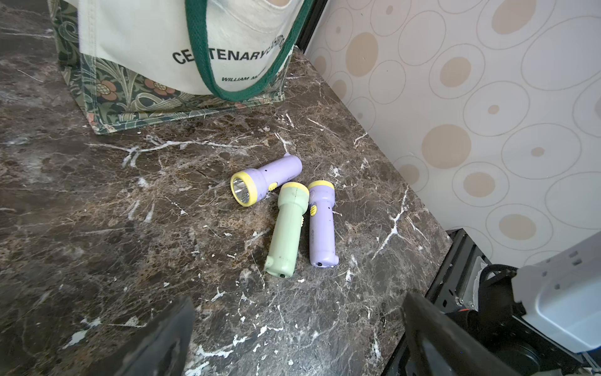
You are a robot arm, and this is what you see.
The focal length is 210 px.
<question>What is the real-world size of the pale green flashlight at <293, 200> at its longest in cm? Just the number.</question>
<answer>12.0</answer>
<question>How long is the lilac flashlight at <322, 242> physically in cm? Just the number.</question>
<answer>12.2</answer>
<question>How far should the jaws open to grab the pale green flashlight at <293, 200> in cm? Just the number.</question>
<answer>3.4</answer>
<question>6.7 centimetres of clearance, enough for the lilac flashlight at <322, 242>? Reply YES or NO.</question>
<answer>YES</answer>
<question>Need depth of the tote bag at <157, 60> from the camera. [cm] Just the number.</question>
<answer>22.4</answer>
